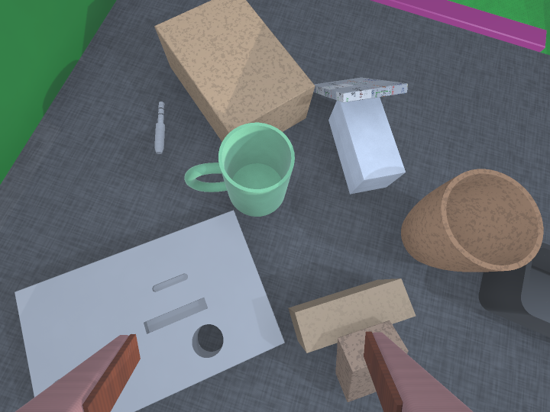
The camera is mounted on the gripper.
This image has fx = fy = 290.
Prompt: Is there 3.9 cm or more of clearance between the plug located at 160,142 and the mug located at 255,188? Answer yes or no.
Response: Yes

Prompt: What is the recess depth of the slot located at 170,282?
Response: 0.4 cm

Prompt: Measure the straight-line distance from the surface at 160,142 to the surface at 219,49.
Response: 12.0 cm

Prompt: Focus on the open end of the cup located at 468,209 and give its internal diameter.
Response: 7.8 cm

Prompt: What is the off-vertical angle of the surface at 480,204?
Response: 5 degrees

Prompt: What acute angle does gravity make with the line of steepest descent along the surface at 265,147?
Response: 0 degrees

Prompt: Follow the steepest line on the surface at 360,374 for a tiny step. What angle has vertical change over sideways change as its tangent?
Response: 56 degrees

